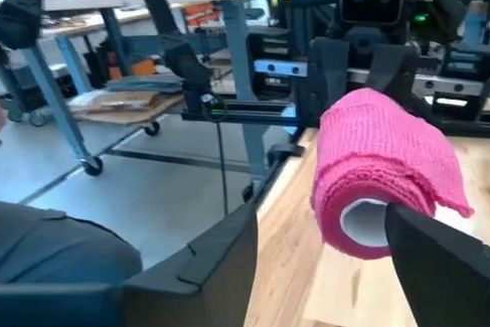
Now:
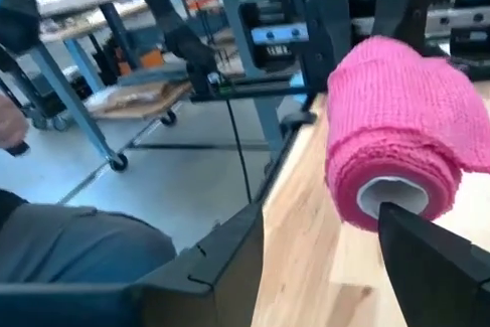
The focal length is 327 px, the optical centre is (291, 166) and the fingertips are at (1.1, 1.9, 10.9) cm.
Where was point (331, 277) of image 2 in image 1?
[305, 313]
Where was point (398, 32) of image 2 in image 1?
[389, 88]
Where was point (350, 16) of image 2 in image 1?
[348, 65]
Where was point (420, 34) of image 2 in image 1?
[407, 92]
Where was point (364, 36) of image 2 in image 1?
[358, 85]
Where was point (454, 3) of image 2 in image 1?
[439, 71]
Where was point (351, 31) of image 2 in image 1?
[347, 79]
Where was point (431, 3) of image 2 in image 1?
[419, 68]
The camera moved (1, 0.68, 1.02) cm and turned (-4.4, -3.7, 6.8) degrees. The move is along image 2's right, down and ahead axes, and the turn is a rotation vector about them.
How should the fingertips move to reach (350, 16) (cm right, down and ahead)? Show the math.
In image 1: (348, 65)
Lens distortion: small, but the parallax is too slight for a reliable depth
Depth ≈ 21.9 cm
Right of the camera = (x − centre x) × depth ÷ focal length = (350 − 291) × 21.9 ÷ 327 = 4.0 cm
Down from the camera = (y − centre y) × depth ÷ focal length = (16 − 166) × 21.9 ÷ 327 = -10.0 cm
From the fingertips = (right, down, depth) − fingertips = (4.0, -10.0, 21.9) − (1.1, 1.9, 10.9) = (2.9, -11.9, 11.0) cm
If I closed now, would that point be between the fingertips? no
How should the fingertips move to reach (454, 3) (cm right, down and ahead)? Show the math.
In image 1: (439, 71)
Lens distortion: small, but the parallax is too slight for a reliable depth
Depth ≈ 21.0 cm
Right of the camera ≈ 10.6 cm
Down from the camera ≈ -10.6 cm
From the fingertips = (right, down, depth) − fingertips = (10.6, -10.6, 21.0) − (1.1, 1.9, 10.9) = (9.5, -12.5, 10.1) cm
If I closed now, would that point be between the fingertips? no
